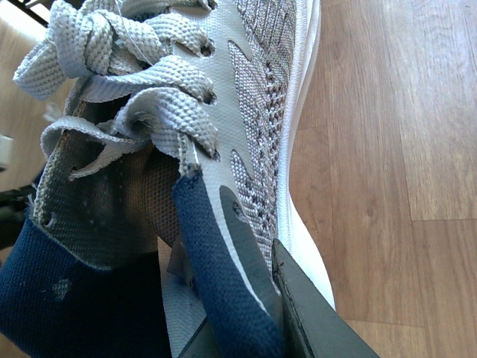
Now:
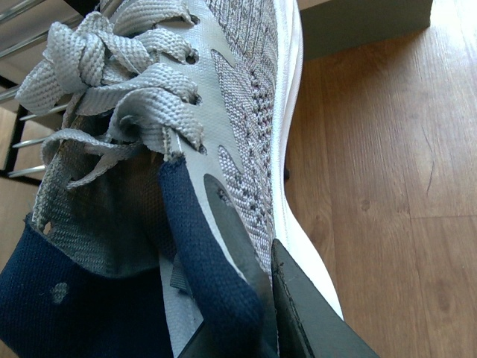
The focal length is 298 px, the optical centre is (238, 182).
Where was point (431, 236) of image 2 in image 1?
[433, 240]
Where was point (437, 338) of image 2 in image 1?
[440, 346]
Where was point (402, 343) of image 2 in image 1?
[403, 351]
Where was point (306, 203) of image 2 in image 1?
[304, 204]
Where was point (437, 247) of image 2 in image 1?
[439, 251]
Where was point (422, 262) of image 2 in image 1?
[424, 267]
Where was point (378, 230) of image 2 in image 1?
[379, 233]
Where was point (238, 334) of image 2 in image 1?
on the gripper
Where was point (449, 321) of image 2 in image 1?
[451, 328]
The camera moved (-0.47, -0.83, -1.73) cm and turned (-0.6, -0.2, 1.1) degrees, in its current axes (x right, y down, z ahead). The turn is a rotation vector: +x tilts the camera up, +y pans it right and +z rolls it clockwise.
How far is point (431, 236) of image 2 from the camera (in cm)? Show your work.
In image 1: (433, 240)
Lens distortion: small
Without the rotation = (433, 240) rotated by (0.6, 0.2, -1.1) degrees = (435, 233)
Shift in x = 435 - 431 = 4 px, too small to triangulate
Depth ≈ 44.1 cm
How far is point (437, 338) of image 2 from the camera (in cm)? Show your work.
In image 1: (440, 346)
Lens distortion: small
Without the rotation = (440, 346) rotated by (0.6, 0.2, -1.1) degrees = (443, 338)
Shift in x = 443 - 437 = 6 px, too small to triangulate
Depth ≈ 40.3 cm
